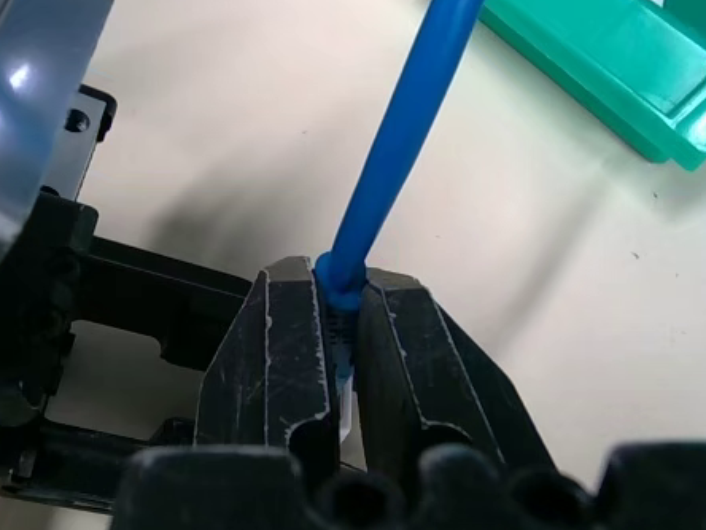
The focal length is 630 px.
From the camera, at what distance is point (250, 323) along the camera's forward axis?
8.9 centimetres

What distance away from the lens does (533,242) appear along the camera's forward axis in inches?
7.19

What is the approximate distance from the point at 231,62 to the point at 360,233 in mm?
114

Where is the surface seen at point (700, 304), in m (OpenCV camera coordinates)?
(0.094, 0.011, 0.182)

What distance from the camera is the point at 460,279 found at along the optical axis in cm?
17.3

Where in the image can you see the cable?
(422,99)

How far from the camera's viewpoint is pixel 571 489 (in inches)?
2.56

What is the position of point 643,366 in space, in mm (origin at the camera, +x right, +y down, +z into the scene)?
(74, 26, 169)

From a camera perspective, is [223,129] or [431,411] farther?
[223,129]

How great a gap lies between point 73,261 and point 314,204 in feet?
0.259

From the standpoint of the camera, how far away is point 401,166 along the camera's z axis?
92 millimetres

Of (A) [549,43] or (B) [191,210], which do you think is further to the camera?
(A) [549,43]

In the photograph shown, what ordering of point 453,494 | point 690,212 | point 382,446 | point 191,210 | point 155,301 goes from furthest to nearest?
point 690,212 → point 191,210 → point 155,301 → point 382,446 → point 453,494

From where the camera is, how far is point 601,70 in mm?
192

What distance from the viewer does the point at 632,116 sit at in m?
0.193

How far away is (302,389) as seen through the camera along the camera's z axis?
7.1cm

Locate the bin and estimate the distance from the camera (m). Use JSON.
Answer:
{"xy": [612, 19], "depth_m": 0.188}

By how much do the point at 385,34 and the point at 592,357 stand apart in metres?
0.121
